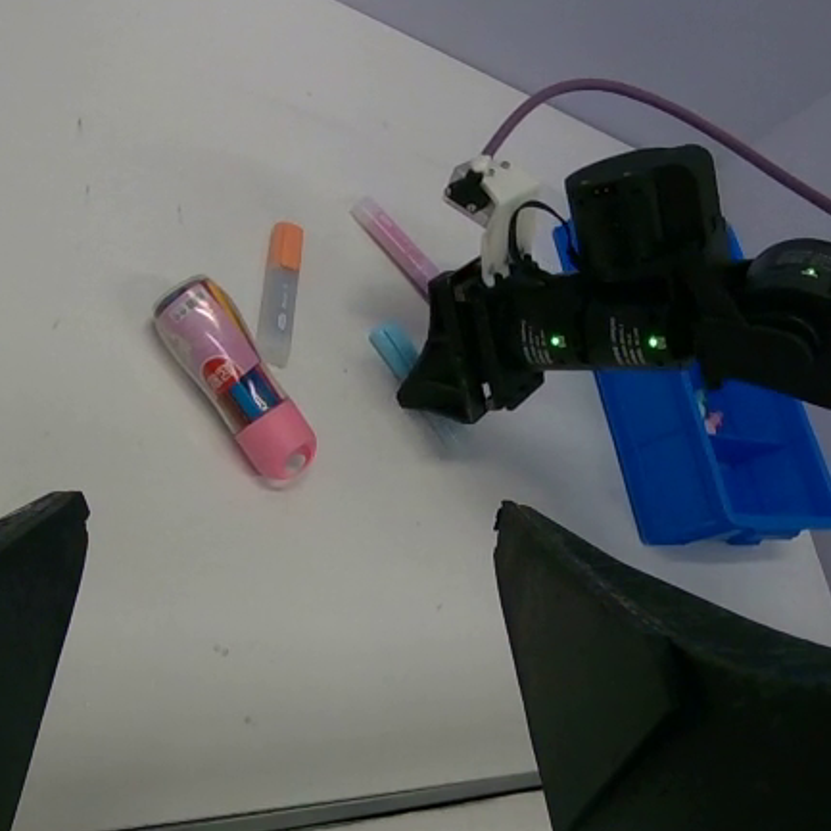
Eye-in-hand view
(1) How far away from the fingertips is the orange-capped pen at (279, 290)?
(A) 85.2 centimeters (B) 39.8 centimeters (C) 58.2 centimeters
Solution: (B)
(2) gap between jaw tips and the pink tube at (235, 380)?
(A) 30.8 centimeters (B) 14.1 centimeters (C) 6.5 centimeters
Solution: (A)
